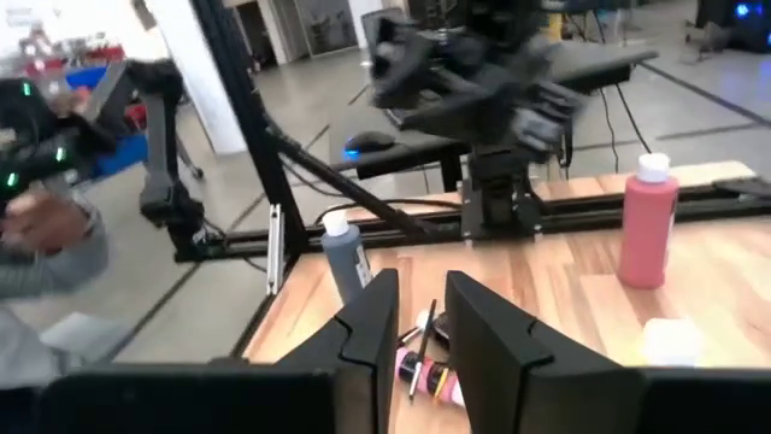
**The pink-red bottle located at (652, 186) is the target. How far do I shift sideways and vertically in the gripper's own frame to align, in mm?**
Shift 280 mm to the right and 60 mm down.

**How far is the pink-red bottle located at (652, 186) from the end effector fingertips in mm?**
It's 424 mm.

